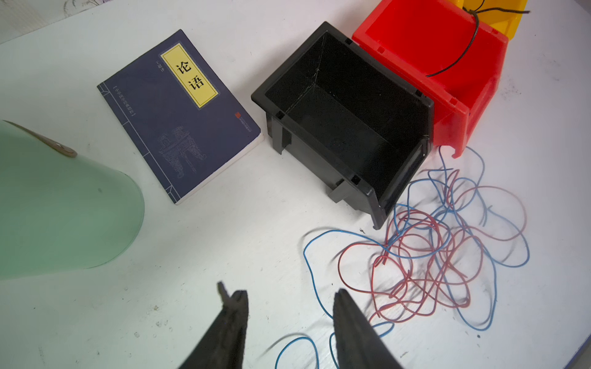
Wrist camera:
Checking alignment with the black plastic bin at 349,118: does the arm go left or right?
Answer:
right
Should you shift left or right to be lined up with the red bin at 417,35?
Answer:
right
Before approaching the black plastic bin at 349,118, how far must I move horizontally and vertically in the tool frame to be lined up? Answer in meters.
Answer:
right by 0.079 m and up by 0.033 m
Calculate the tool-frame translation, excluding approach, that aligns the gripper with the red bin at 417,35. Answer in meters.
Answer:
right by 0.177 m and up by 0.129 m
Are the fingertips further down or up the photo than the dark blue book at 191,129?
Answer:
down
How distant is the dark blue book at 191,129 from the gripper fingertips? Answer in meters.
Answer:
approx. 0.229 m
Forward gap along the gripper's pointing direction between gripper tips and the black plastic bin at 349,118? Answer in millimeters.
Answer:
approx. 226 mm
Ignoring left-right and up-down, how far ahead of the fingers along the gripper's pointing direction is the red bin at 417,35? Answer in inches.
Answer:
approx. 11.2 in
